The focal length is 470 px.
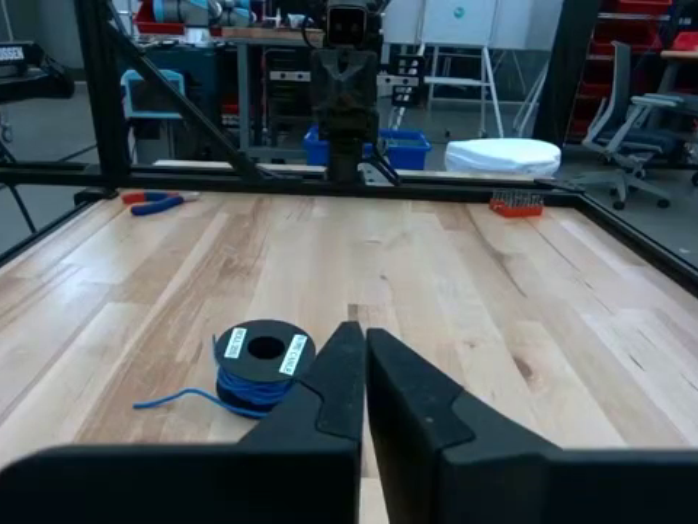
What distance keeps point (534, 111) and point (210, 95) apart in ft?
12.220

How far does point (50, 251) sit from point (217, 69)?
205.8 cm

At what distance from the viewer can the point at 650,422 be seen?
327mm

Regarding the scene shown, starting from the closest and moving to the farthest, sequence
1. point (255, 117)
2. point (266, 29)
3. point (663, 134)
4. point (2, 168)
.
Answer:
point (2, 168), point (266, 29), point (255, 117), point (663, 134)

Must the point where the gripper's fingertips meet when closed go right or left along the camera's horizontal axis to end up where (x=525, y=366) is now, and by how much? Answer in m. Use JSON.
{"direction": "right", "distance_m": 0.133}

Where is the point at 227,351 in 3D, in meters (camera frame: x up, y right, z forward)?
(-0.059, -0.081, 0.307)

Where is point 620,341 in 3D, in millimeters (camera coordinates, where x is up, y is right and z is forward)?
(-68, 231, 414)

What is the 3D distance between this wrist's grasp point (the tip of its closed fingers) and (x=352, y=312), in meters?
0.320

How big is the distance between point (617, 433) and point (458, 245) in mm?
302

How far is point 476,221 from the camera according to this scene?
0.662 meters

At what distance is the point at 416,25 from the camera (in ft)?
14.625

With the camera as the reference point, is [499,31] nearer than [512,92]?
Yes

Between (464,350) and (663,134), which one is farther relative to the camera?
(663,134)

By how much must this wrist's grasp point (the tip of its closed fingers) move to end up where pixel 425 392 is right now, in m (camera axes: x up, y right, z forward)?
(-0.001, 0.008, -0.036)

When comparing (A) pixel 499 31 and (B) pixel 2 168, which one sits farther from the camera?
(A) pixel 499 31

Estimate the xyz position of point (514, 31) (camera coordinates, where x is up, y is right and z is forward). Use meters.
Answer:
(2.211, 1.576, 4.603)

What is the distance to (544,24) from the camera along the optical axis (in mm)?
4596

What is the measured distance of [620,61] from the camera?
10.528 feet

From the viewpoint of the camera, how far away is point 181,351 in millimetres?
361

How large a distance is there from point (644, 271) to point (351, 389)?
1.897 feet

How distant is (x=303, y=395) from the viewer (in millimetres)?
70

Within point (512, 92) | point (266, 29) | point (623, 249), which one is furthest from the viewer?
point (512, 92)

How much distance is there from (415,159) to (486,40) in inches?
124.87

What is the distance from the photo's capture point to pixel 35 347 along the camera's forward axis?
352 millimetres

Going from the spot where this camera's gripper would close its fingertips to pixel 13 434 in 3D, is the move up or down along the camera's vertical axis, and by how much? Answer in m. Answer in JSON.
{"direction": "down", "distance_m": 0.087}

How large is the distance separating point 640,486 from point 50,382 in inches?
14.64

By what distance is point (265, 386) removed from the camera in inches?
11.38
